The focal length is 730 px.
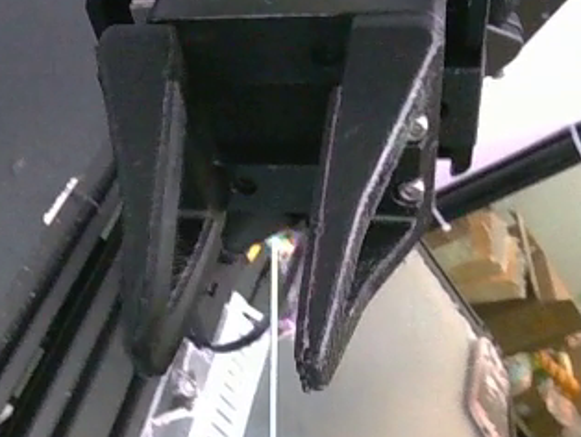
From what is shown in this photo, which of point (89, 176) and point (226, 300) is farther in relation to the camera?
point (226, 300)

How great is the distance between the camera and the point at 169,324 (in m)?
0.156

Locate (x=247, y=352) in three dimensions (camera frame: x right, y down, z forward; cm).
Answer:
(-2.9, 9.0, 47.9)

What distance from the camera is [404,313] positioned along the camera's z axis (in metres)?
0.751

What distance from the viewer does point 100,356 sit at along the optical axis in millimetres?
373

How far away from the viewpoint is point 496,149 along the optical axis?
2.552 feet

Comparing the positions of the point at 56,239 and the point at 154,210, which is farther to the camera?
the point at 56,239

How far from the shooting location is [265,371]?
1.601ft

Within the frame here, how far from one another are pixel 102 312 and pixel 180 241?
0.720ft

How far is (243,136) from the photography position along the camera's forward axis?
204 millimetres

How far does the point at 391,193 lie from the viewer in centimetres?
18.9

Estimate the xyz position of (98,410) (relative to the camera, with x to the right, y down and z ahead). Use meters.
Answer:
(-0.096, 0.096, 0.355)

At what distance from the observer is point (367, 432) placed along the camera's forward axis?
1.887ft

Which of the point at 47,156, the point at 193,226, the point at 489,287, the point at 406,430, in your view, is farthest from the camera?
the point at 489,287

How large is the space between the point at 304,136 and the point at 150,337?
7.8cm

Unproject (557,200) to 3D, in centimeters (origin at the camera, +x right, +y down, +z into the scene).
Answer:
(119.7, -7.3, 332.6)

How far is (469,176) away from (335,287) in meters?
0.694

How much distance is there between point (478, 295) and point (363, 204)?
3222 mm

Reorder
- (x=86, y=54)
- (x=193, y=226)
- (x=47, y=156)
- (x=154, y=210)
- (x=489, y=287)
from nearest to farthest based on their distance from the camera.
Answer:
(x=154, y=210) → (x=193, y=226) → (x=47, y=156) → (x=86, y=54) → (x=489, y=287)

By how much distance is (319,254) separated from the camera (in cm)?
14.5

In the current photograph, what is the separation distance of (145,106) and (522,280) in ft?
10.799

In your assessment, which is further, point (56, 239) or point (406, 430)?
point (406, 430)

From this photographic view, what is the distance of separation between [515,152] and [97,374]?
21.85 inches
